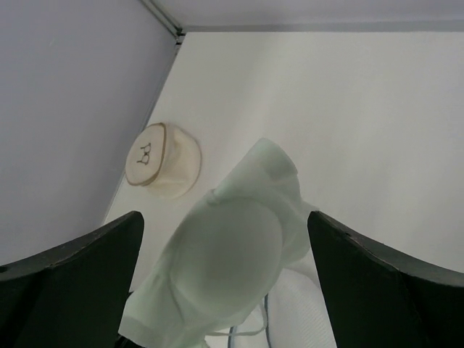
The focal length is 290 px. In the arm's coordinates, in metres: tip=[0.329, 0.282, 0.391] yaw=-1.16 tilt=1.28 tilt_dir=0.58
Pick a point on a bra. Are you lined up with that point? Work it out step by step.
Bra: at (230, 264)
Where the gripper would land, going straight down: (334, 261)
Error right in the picture: about -0.014 m
Error up in the picture: about -0.023 m
Picture right, in the arm's axes = (cos(yaw), sin(yaw)) = (cos(-1.16), sin(-1.16)) = (0.399, -0.917)
Picture up, in the arm's axes = (-sin(yaw), cos(yaw)) = (0.917, 0.399)
Move = error right * picture right + error up * picture up = -0.014 * (0.399, -0.917) + (-0.023) * (0.917, 0.399) = (-0.027, 0.004) m
Goal = tip + move = (0.329, 0.282) + (-0.027, 0.004) = (0.302, 0.286) m
Distance to move = sqrt((-0.027)^2 + 0.004^2) = 0.027 m
Lined up (within 0.02 m)? 0.027 >= 0.02, so no
